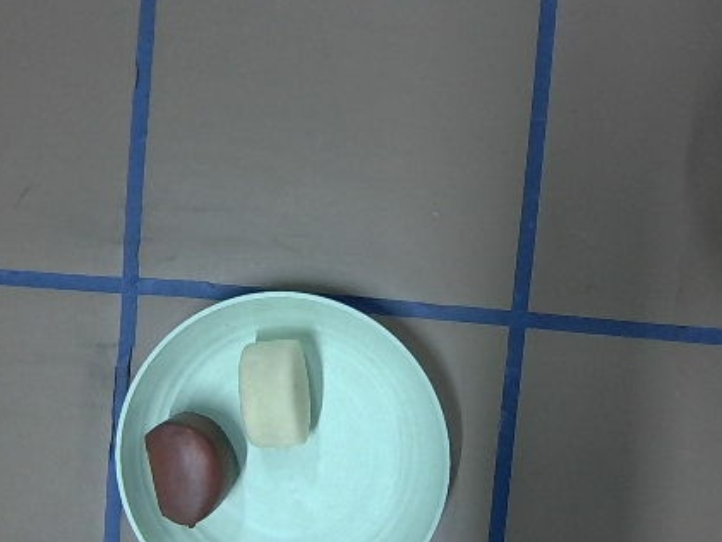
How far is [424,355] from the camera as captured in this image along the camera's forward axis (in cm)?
48.9

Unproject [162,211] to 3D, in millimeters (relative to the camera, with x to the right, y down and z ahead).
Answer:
(-123, -37, 501)

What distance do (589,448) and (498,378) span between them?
0.071 m

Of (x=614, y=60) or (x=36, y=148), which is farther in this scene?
(x=36, y=148)

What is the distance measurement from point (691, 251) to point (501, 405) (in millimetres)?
149

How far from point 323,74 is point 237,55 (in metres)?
0.054

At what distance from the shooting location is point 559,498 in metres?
0.485

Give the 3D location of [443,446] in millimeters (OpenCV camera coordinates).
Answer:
(49, 104, 465)

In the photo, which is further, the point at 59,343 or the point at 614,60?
the point at 59,343

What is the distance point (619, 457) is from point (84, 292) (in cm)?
34.8

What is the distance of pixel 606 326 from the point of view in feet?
1.568

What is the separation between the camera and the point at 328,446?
1.621ft

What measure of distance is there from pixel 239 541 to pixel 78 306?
17.9cm

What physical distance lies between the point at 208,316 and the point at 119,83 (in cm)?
15.6

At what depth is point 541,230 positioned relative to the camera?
479 mm

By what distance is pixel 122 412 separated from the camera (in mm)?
480

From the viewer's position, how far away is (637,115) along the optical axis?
47.1 cm

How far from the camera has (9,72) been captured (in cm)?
50.6

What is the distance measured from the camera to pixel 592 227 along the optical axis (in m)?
0.476

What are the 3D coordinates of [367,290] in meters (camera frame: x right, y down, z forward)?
(0.004, 0.012, 0.491)
